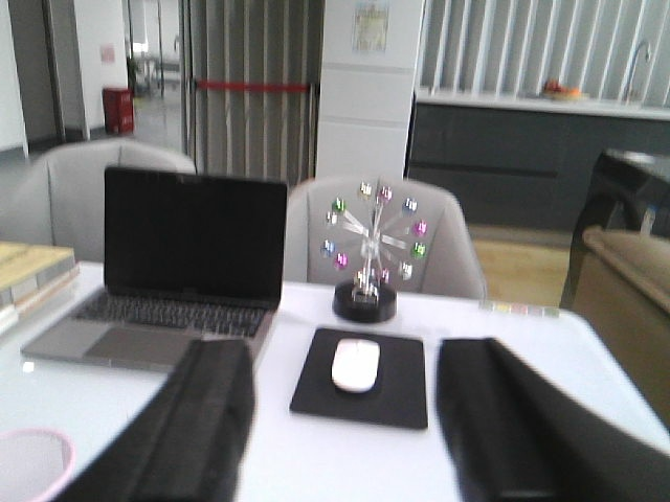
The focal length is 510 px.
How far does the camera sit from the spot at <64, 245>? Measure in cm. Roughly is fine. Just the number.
123
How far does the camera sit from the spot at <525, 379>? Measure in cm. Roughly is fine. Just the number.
9
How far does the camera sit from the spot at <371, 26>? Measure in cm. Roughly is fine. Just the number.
315
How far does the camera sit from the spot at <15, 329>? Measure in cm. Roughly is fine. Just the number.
74
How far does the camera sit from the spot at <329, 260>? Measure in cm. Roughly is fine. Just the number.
110
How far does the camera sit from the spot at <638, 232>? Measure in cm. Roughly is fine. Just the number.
175
